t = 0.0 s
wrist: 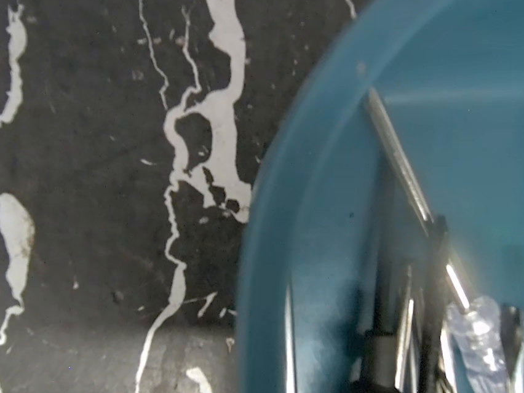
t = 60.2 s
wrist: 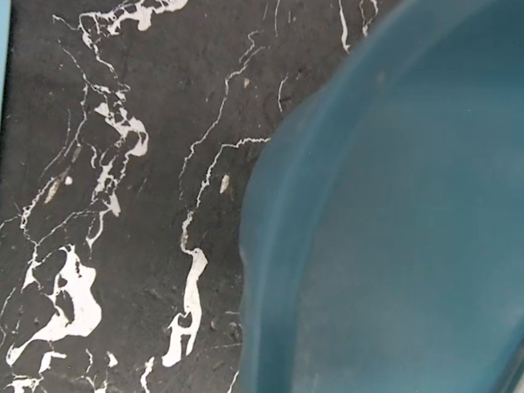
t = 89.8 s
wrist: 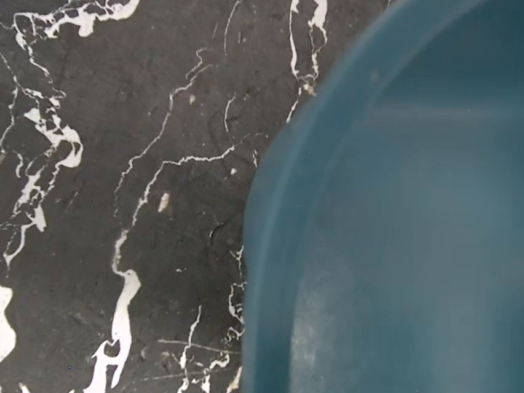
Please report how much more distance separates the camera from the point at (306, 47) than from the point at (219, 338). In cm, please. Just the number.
2.9
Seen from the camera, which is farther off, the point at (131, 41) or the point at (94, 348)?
point at (131, 41)
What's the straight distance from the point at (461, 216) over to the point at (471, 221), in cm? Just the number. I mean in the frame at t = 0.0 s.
0.3
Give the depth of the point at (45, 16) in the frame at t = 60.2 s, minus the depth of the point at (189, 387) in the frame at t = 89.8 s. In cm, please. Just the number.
4.0
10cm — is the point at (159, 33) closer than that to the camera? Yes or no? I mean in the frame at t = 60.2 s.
No.
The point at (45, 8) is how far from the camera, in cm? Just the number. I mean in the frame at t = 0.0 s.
10.7
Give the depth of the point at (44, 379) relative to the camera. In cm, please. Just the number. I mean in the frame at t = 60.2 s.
18.8
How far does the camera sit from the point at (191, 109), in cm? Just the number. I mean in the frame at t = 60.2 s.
20.2
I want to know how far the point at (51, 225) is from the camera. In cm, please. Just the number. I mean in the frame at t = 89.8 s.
18.0
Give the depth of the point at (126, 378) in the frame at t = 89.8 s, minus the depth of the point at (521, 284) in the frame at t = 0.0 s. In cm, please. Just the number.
4.8
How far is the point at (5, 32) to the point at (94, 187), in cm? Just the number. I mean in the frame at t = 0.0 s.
4.0
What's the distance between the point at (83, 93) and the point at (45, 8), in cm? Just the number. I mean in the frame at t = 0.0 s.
2.0
